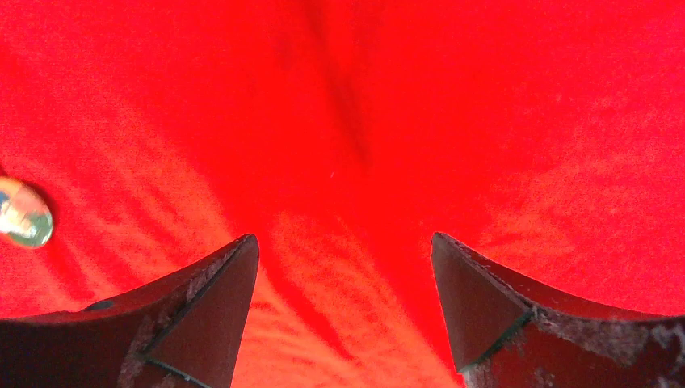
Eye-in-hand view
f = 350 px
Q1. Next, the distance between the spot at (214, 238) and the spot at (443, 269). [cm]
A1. About 13.1 centimeters apart.

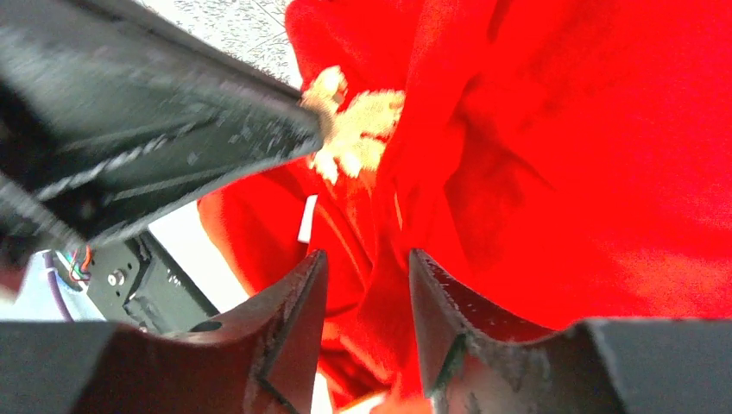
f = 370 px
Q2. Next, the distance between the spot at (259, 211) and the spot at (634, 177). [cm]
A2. About 18.1 centimeters apart.

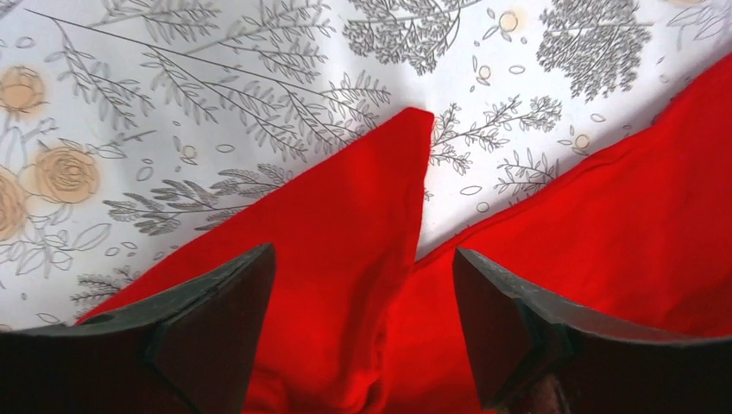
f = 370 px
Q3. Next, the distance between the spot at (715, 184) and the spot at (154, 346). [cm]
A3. About 26.7 centimeters apart.

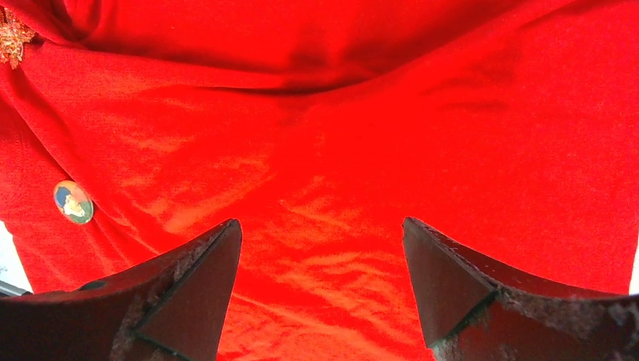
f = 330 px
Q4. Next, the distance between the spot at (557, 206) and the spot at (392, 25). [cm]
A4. About 14.8 centimeters apart.

